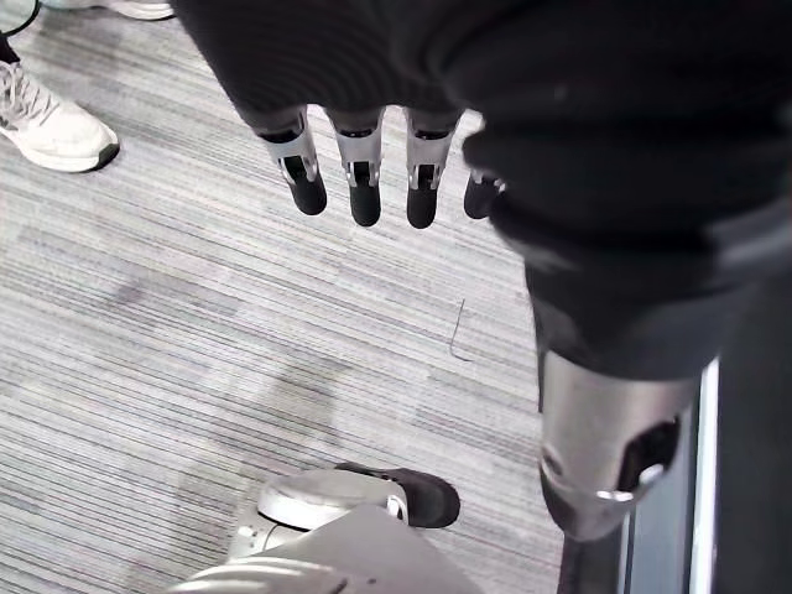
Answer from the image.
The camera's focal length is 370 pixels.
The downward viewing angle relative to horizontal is 67 deg.
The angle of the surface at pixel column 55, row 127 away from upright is 63 deg.
